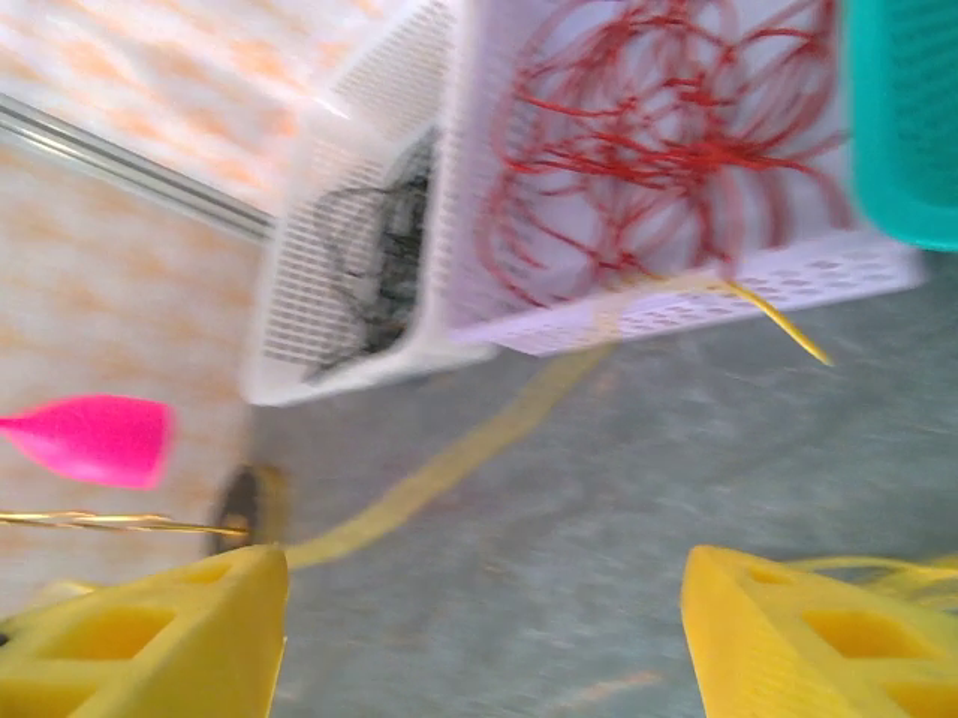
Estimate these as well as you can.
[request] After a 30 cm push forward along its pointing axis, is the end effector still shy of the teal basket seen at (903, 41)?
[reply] No.
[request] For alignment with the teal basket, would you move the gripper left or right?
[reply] Right, I think.
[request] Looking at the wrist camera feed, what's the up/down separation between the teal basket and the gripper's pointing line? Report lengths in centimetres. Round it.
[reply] 8 cm up in the wrist view.
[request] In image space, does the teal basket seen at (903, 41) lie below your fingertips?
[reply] No.
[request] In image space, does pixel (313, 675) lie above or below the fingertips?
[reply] In the picture, pixel (313, 675) is below the fingertips.
